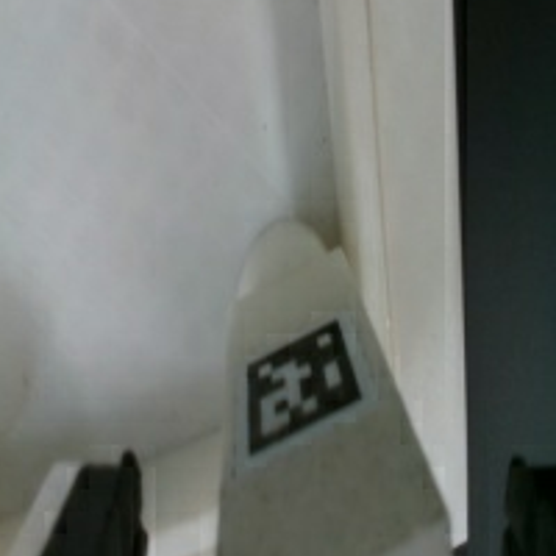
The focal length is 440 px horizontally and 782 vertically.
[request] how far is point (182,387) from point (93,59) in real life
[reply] 63 millimeters
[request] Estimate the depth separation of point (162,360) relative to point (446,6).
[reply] 40 millimeters
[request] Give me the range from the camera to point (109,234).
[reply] 137 millimeters
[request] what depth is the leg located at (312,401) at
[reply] 80 millimeters
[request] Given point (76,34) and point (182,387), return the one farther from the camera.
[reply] Point (182,387)
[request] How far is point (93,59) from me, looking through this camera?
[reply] 128 millimeters
